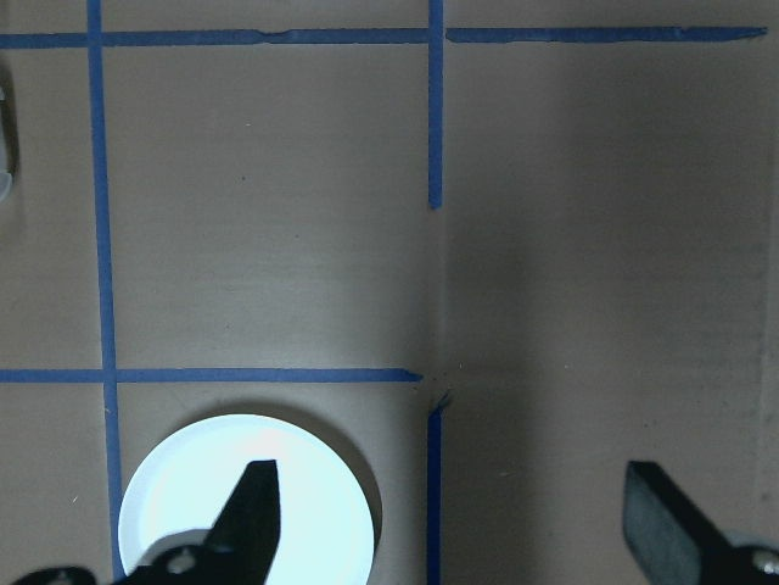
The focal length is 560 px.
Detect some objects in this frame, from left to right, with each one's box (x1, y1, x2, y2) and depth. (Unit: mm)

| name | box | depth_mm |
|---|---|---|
| clear plastic object | [0, 87, 12, 201] | 398 |
| white round plate | [118, 414, 374, 585] | 412 |

